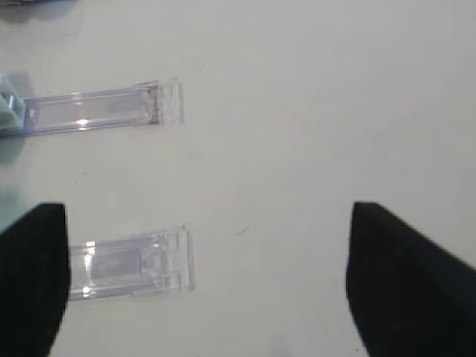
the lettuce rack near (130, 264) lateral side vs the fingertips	Left
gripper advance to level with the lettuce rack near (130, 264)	154 millimetres
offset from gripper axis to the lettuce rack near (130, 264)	44 millimetres to the left, 120 millimetres down
